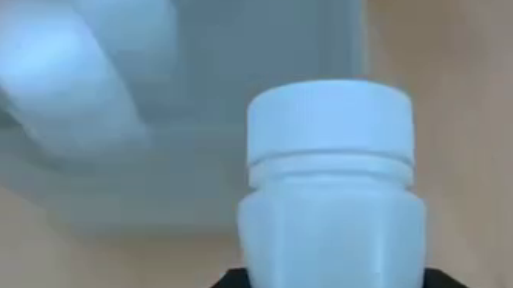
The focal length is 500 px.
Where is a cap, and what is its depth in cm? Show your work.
Location: (315, 116)
Endpoints: (247, 124), (411, 122)
Apparent span = sqrt((411 - 247)^2 + (124 - 122)^2) = 164 px
Actual span ≈ 3.4 cm
Depth = focal length * actual span / apparent span = 500 * 3.4 / 164 = 10.4 cm
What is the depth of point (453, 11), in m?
0.258
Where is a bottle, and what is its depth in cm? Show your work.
Location: (332, 214)
Endpoints: (251, 277), (422, 276)
Apparent span = sqrt((422 - 251)^2 + (277 - 276)^2) = 171 px
Actual span ≈ 3.4 cm
Depth = focal length * actual span / apparent span = 500 * 3.4 / 171 = 9.9 cm
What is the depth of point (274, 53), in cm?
25.0
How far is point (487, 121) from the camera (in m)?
0.232
